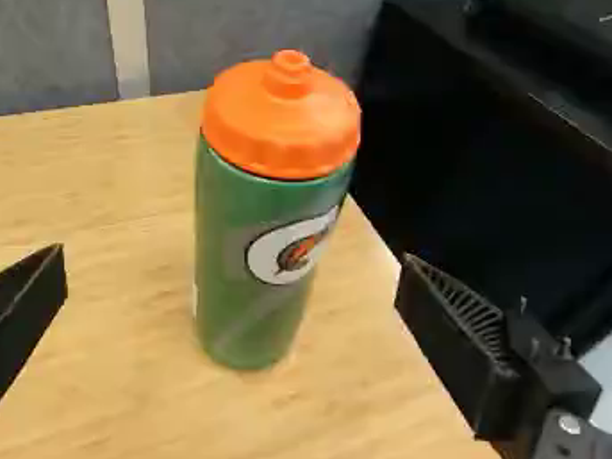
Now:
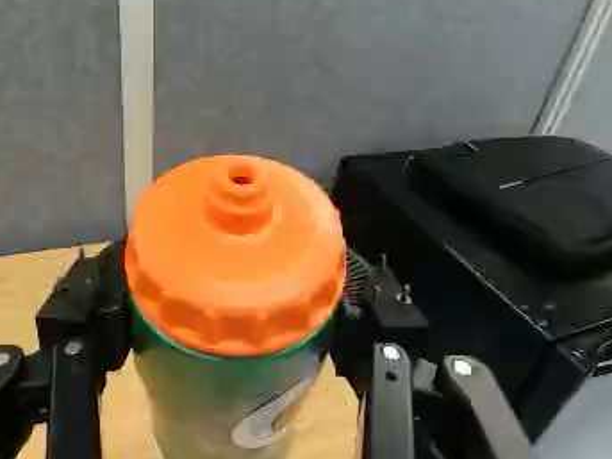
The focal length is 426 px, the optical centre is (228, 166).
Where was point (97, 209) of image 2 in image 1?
[78, 66]
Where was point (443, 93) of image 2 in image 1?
out of view
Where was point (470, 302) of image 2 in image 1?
[554, 160]
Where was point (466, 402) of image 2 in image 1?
on the gripper
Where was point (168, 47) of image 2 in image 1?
out of view
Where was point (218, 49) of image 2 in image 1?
out of view
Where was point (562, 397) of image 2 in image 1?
out of view
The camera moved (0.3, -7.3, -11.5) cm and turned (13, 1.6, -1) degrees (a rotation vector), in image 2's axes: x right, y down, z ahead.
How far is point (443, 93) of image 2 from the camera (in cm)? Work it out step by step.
Match in image 1: out of view, so can't triangulate
Estimated depth ≈ 76.5 cm
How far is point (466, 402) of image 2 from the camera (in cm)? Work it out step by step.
Match in image 1: it moves with the camera, so can't triangulate
Estimated depth ≈ 10.9 cm
